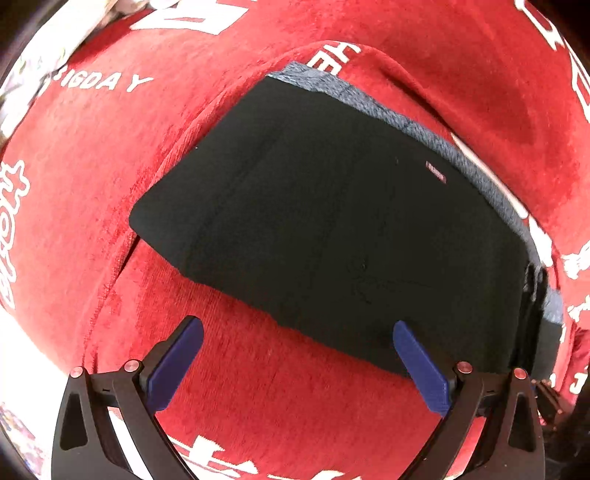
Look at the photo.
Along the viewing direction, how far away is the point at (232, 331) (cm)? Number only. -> 12.0
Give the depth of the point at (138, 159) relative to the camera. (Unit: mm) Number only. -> 126
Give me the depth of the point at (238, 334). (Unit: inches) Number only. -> 4.7
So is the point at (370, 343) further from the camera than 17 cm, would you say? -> No
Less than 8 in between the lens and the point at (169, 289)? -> Yes
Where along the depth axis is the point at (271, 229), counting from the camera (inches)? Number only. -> 4.6
